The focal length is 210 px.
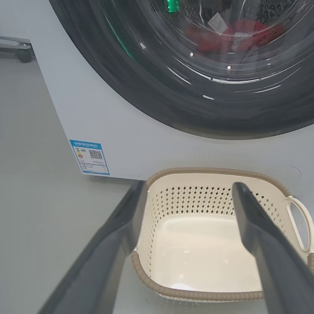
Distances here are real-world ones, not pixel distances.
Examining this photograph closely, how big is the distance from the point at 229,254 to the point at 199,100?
31.0 centimetres

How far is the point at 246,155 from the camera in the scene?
413mm

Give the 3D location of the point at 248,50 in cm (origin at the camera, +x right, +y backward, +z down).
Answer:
(14.3, -31.8, -16.9)

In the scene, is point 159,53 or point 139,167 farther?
point 139,167

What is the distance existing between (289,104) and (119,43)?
0.253 metres

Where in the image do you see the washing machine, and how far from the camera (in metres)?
(124, 139), 0.437 metres

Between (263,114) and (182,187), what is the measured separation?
0.205 metres

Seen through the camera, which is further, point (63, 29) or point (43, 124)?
point (43, 124)

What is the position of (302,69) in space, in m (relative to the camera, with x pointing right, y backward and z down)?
(0.201, -0.267, -0.122)

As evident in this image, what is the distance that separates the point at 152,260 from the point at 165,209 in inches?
3.88

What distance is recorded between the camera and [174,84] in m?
0.316

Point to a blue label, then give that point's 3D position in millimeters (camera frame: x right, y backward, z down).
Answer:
[90,157], at (-142, -495, 2)

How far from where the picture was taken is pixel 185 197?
1.458ft

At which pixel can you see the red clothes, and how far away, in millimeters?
(236, 35), 324 millimeters

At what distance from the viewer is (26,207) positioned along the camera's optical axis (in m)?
0.493

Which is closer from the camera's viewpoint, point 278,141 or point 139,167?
point 278,141

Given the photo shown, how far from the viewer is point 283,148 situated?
1.253 feet

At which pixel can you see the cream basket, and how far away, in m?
(215,173), 0.397 m

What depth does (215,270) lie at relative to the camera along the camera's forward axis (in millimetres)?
397

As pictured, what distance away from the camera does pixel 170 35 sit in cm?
31.0

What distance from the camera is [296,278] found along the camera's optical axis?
5.3 centimetres
